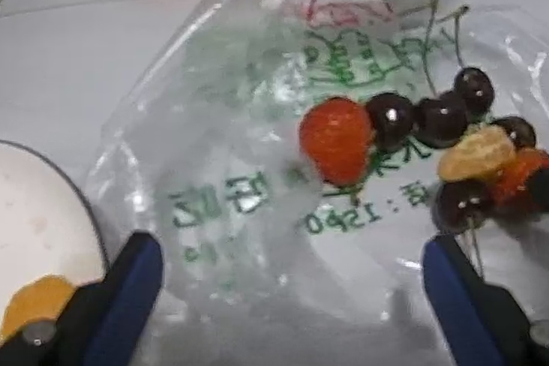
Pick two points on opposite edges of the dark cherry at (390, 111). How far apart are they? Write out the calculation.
Real size: about 2.8 cm
Edges: (385, 92), (400, 147)
Size in the image = sqrt((400 - 385)^2 + (147 - 92)^2) = 57 px
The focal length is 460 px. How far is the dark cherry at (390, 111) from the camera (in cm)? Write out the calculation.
Distance = focal length * real size / size in the image = 460 * 2.8 / 57 = 22.6 cm
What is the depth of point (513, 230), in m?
0.196
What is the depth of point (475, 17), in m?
0.268
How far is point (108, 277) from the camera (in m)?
0.094
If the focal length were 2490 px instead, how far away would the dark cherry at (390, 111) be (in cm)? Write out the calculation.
Distance = focal length * real size / size in the image = 2490 * 2.8 / 57 = 122.3 cm
